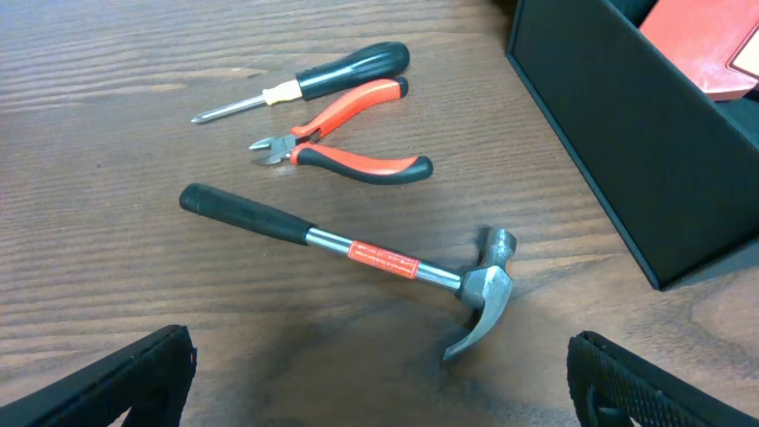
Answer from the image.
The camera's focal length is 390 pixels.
Which wording, closer to or farther from, turns 'the screwdriver at column 377, row 61 is ___ the lens than the hammer at column 480, row 286' into a correct statement?
farther from
Suppose the hammer at column 480, row 286 gets packed so it sits right over the red-handled pliers at column 297, row 147. In the photo, does the hammer at column 480, row 286 move right or left?
left
After the red-handled pliers at column 297, row 147 and the hammer at column 480, row 286 trade places, the hammer at column 480, row 286 ends up on which side of where it started in the image, left or right?
left
